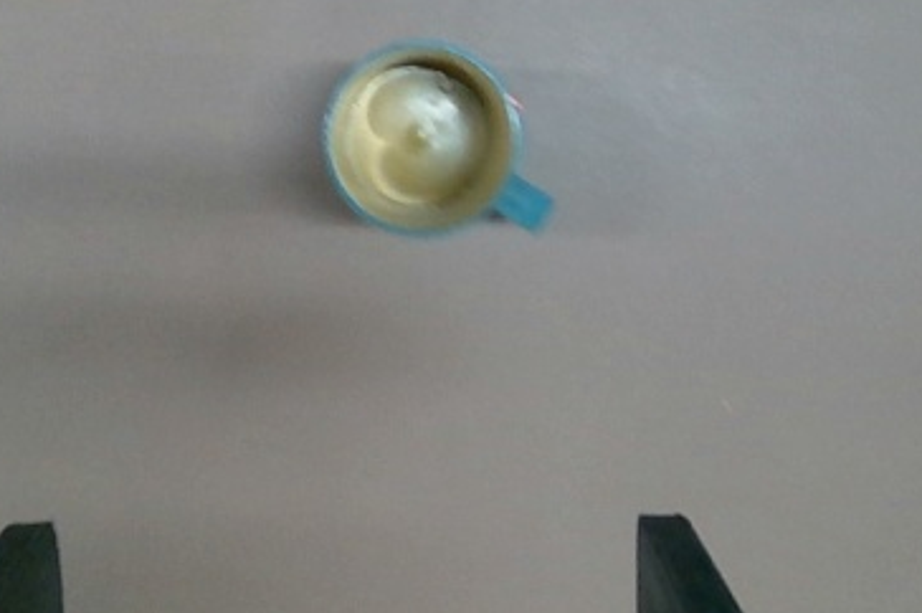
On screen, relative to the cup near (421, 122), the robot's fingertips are lower.
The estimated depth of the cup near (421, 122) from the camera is 0.505 m.
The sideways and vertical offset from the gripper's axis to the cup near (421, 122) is 0.018 m right and 0.048 m up.
